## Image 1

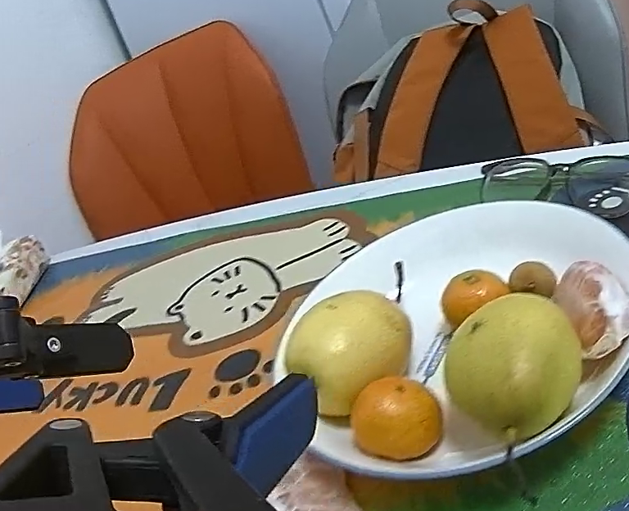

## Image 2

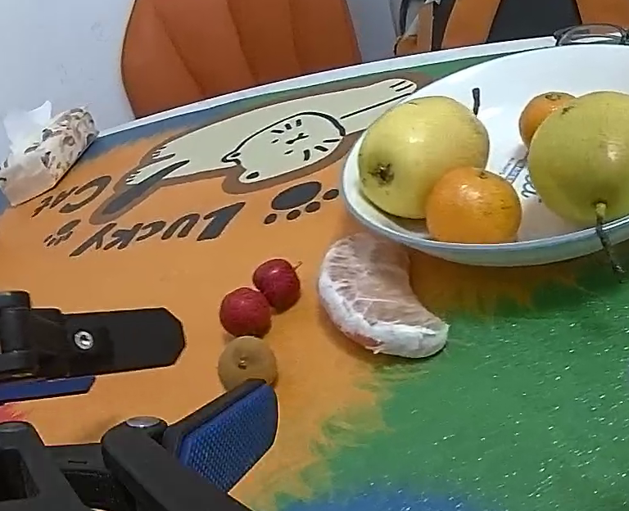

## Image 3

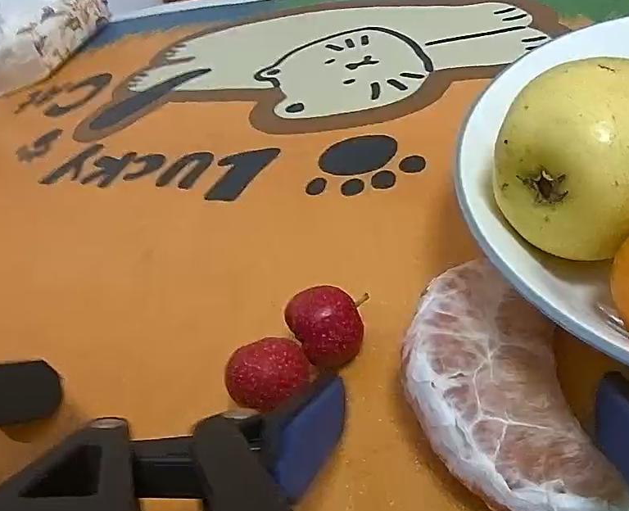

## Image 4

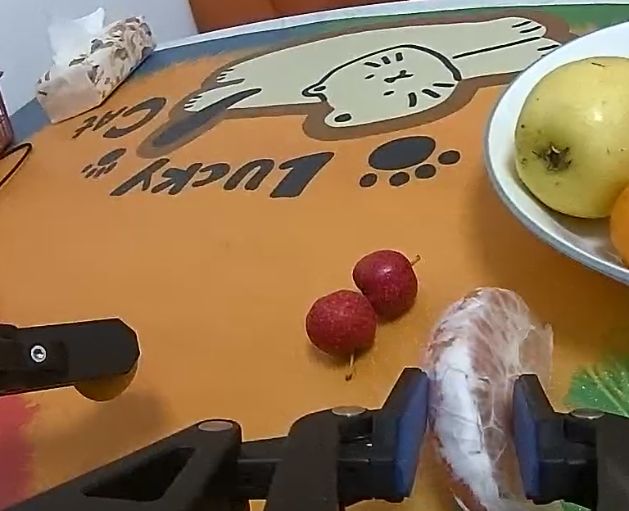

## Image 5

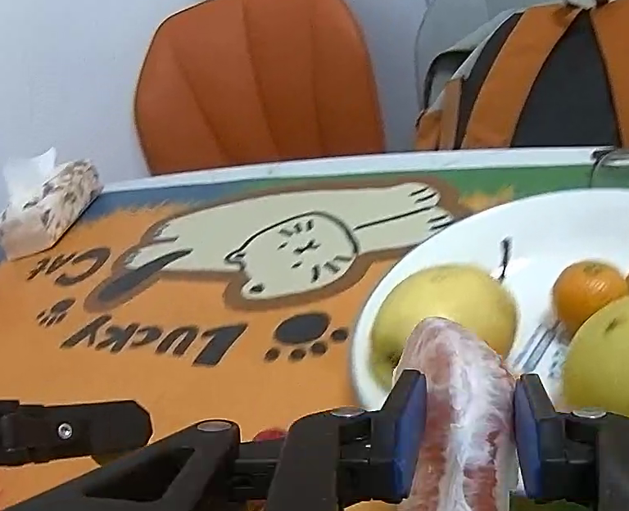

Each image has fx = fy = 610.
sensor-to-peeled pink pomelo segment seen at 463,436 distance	0.117 meters
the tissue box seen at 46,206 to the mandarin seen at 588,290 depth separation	0.410 meters
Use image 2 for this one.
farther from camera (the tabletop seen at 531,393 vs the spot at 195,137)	the spot at 195,137
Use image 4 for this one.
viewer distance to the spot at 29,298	0.374 meters
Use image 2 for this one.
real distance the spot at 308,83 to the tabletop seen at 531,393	0.481 meters
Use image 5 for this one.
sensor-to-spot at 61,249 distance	0.673 meters
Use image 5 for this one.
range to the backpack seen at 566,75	0.659 meters
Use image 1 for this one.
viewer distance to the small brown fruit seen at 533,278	0.324 meters
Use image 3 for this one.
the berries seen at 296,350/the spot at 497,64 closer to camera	the berries seen at 296,350
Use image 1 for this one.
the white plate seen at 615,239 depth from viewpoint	0.301 meters
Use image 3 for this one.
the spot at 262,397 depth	0.175 meters
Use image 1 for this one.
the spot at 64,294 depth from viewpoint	0.699 meters
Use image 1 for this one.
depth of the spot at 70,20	1.203 meters
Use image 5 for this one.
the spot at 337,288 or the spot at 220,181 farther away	the spot at 220,181
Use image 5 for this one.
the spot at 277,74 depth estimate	1.148 meters
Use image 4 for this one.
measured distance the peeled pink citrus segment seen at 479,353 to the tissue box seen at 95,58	0.612 meters
